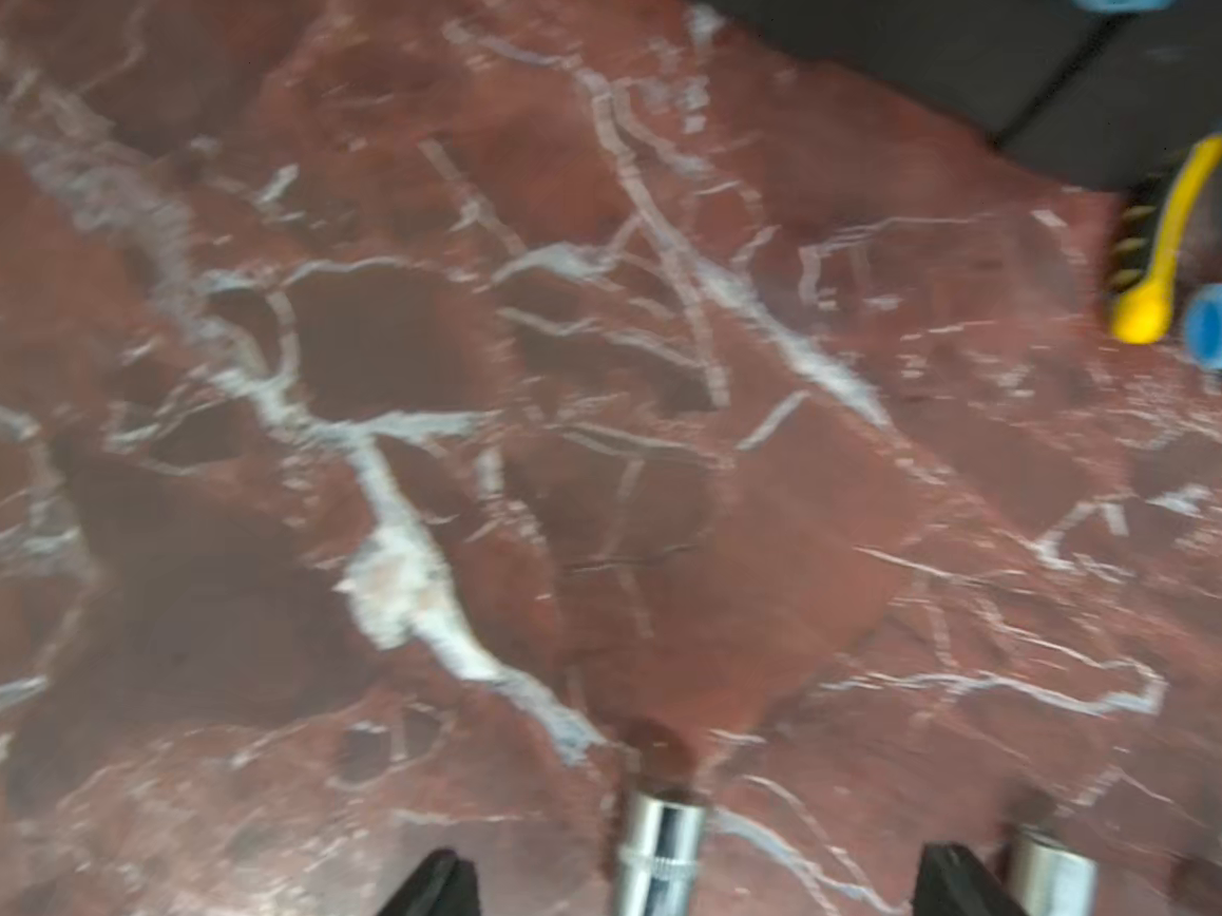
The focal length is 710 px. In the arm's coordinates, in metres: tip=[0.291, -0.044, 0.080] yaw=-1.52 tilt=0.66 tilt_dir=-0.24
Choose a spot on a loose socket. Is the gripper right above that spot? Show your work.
Loose socket: pixel (660, 874)
Where the gripper would land: (628, 761)
Error right in the image ≈ 0.006 m
Error up in the image ≈ -0.019 m
Image right, in the arm's axes = (cos(yaw), sin(yaw)) = (cos(-1.52), sin(-1.52)) = (0.051, -0.999)
Image up, in the arm's axes = (-sin(yaw), cos(yaw)) = (0.999, 0.051)
Move = error right · image right + error up · image up = 0.006 · (0.051, -0.999) + (-0.019) · (0.999, 0.051) = (-0.019, -0.007) m
New position = tip + move = (0.291, -0.044) + (-0.019, -0.007) = (0.272, -0.051) m
Length of the move = √((-0.019)² + (-0.007)²) = 0.02025 m
Lined up (within 0.02 m)? 0.02025 ≥ 0.02, so no
